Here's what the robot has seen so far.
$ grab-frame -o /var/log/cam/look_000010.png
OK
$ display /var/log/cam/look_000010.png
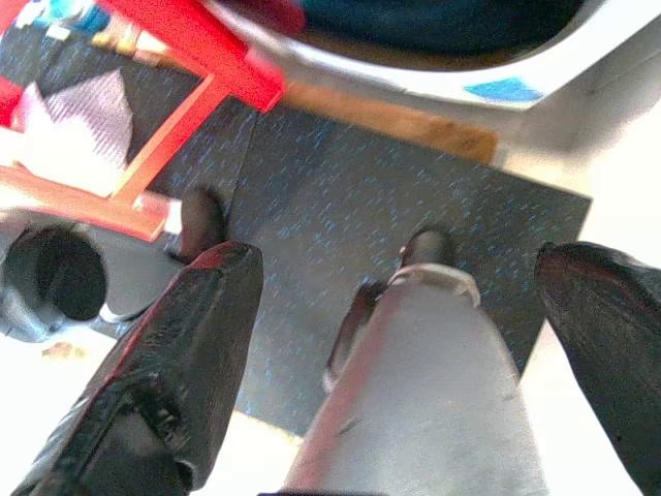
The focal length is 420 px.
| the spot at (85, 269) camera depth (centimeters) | 30.2 |
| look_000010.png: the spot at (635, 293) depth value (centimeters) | 6.7 |
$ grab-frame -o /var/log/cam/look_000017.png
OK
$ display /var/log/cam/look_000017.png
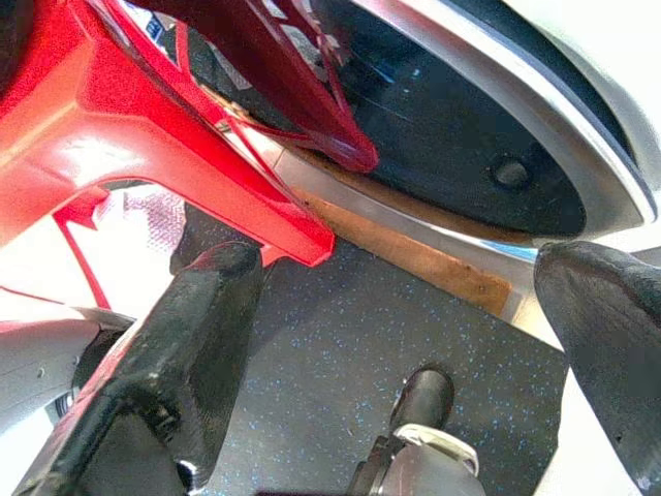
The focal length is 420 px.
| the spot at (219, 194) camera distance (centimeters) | 39.6 |
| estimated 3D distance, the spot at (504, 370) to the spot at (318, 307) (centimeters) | 28.3 |
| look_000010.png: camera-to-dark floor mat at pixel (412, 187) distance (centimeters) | 58.6 |
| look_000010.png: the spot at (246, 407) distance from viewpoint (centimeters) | 64.8 |
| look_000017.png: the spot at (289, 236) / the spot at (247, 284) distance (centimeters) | 45.9 |
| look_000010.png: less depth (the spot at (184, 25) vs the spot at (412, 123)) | spot at (184, 25) |
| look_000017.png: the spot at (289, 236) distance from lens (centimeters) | 53.8 |
